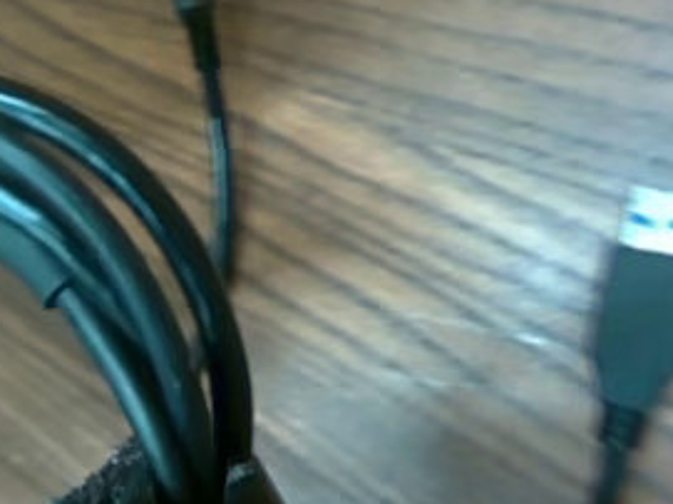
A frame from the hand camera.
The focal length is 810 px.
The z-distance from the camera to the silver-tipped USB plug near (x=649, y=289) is 163 mm.
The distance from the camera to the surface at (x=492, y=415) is 171 mm.
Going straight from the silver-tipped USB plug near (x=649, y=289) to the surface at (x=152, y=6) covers 136 mm.
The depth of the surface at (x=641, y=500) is 161 mm.
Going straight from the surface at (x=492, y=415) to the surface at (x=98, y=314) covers 107 mm.
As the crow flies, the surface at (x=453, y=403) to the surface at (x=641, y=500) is 37 mm.
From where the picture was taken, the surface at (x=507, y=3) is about 176 mm away.
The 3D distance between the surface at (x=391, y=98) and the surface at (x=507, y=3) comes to 31 mm.
